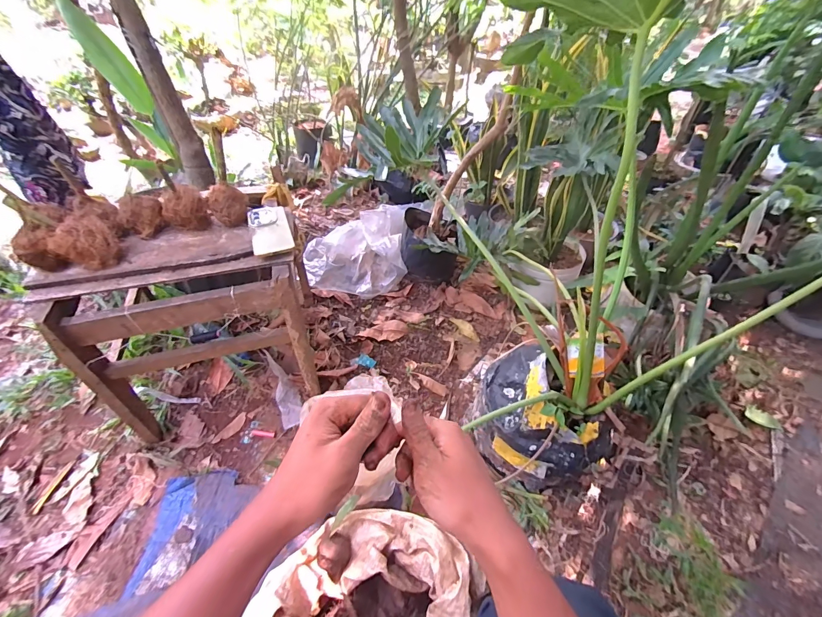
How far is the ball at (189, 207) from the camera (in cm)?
72.9
